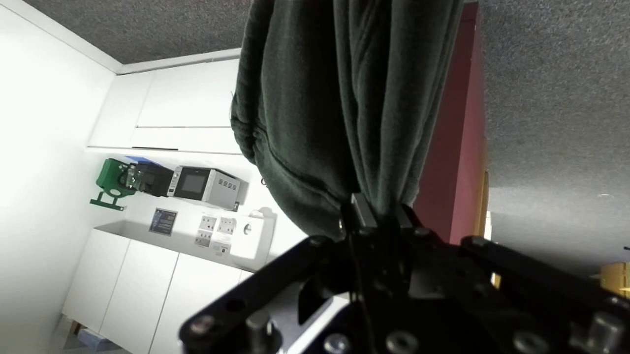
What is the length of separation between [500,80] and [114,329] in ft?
10.592

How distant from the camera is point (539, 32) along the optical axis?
1743 mm

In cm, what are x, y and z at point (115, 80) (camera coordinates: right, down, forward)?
(-178.3, -88.1, 309.7)

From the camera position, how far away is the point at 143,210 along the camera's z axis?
10.500 feet

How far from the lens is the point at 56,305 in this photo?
282.8 centimetres

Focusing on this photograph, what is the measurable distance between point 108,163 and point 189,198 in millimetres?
1119

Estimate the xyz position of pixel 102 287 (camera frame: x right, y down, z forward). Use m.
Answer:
(-1.666, 0.892, 2.709)

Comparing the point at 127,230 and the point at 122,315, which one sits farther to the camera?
the point at 127,230

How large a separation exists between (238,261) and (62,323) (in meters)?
1.727

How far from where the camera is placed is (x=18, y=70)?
2.511 metres

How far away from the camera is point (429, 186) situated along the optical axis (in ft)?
4.742

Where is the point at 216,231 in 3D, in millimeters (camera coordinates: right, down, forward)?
(-756, 447, 2722)

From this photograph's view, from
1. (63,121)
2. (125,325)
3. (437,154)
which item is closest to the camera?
(437,154)

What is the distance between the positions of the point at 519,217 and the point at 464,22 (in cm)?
481.5

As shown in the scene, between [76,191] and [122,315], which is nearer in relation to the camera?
[122,315]

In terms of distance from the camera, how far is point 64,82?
9.119ft

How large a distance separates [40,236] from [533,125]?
3997mm

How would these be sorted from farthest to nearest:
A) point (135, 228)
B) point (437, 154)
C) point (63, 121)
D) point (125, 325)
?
point (135, 228)
point (63, 121)
point (125, 325)
point (437, 154)

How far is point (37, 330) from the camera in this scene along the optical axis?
2.722 m

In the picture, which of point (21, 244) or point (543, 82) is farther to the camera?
point (21, 244)

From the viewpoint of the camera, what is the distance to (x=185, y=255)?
2.412 metres

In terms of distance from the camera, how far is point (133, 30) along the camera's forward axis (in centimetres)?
258.7

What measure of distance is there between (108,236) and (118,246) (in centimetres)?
19.6
